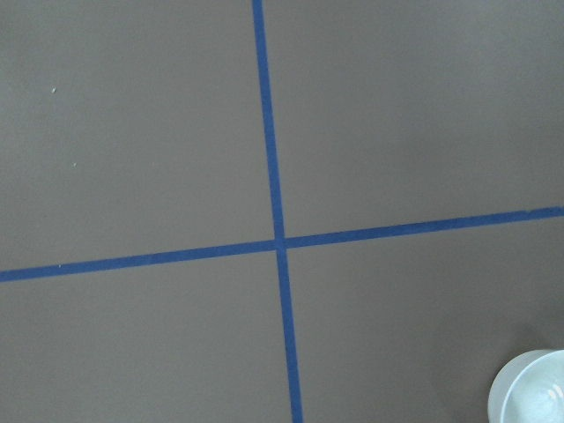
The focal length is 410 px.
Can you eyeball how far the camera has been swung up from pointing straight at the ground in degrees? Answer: 4
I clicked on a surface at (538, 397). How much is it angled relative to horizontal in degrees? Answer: 5
